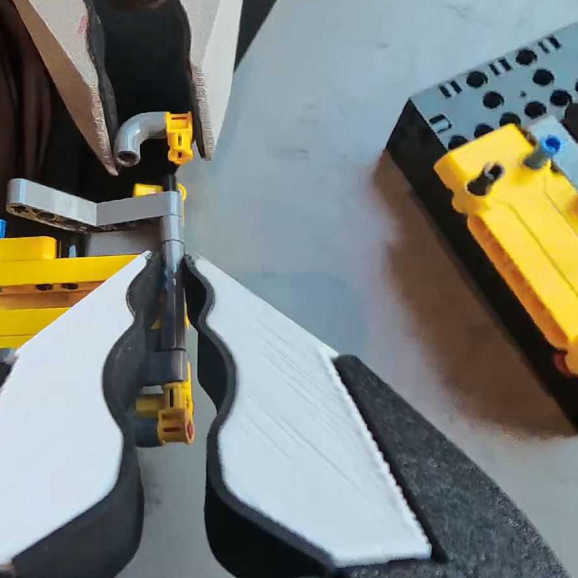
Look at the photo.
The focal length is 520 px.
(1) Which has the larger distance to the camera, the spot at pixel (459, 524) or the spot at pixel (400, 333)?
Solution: The spot at pixel (400, 333).
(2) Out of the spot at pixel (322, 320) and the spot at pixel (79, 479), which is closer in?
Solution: The spot at pixel (79, 479).
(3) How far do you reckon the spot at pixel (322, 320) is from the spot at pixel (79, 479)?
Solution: 11 cm.
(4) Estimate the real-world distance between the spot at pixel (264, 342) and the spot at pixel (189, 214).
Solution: 8 cm.
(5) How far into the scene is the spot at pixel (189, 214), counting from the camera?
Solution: 17 cm.
